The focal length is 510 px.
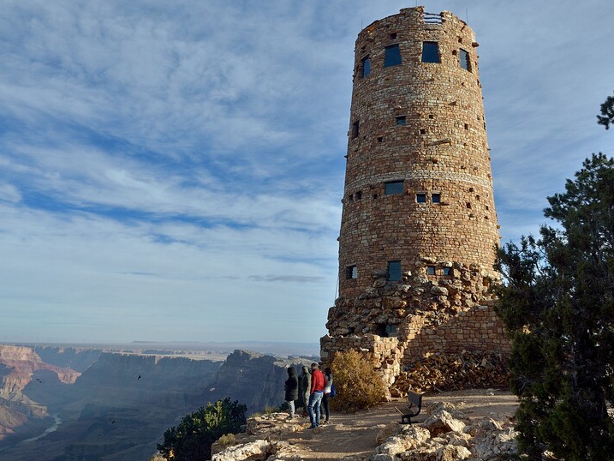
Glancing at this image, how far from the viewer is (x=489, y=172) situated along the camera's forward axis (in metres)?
24.3

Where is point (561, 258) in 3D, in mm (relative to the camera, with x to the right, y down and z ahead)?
(6315, 689, 12463)

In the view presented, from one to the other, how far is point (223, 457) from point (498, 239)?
1712 centimetres

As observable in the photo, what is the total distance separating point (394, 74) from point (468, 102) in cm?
382

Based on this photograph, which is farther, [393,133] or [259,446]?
[393,133]

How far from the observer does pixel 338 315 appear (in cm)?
2266

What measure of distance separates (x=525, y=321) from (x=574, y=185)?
43.3ft

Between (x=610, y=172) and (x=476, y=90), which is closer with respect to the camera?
(x=610, y=172)

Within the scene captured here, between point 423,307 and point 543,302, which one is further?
point 423,307

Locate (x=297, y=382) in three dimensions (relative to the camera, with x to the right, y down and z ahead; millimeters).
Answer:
(-283, 4763, 16012)

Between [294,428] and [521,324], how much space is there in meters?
6.69

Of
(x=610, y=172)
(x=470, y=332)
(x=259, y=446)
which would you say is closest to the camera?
(x=259, y=446)

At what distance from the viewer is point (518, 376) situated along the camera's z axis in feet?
37.9

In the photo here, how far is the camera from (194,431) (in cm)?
2384

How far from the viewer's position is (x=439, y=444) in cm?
1097

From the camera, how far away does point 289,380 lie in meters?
15.8

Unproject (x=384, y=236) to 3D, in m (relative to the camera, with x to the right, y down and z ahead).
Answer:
(3.42, 0.28, 22.11)

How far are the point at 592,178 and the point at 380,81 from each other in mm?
10236

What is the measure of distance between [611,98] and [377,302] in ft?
37.9

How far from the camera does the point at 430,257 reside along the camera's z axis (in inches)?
851

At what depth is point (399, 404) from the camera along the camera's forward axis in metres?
17.9

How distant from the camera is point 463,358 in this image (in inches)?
792

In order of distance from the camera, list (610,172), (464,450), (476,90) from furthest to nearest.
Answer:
(476,90), (610,172), (464,450)
